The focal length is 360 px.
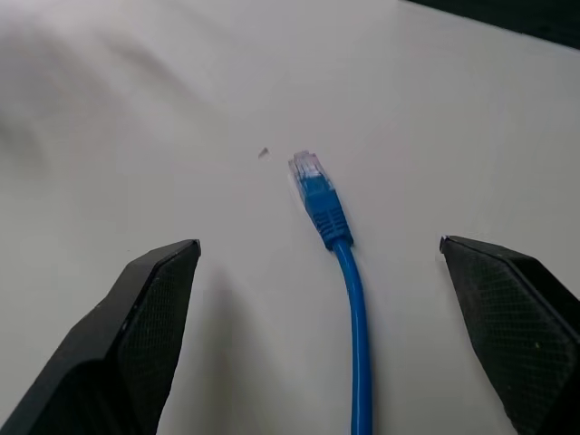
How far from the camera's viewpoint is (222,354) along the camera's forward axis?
0.339ft

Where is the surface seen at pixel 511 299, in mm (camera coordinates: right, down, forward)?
(45, 16, 70)

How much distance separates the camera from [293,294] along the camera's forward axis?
114 mm

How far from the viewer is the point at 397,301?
0.107 metres

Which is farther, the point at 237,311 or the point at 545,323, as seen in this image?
the point at 237,311

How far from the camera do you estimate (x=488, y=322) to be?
0.258 feet

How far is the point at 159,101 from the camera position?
19.0 cm

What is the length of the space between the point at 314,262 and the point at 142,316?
0.220ft

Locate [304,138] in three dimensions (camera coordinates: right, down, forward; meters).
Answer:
(0.008, -0.036, 0.159)

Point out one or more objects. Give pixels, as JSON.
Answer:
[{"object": "blue ethernet cable", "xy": [337, 238]}]

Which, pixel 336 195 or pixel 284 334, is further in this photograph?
pixel 336 195

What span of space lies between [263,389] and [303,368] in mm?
12

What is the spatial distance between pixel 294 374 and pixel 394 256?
49 millimetres

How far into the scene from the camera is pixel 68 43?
0.242m

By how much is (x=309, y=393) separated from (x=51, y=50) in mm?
272

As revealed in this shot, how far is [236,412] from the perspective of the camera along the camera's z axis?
0.305 ft

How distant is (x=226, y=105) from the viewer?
181 millimetres
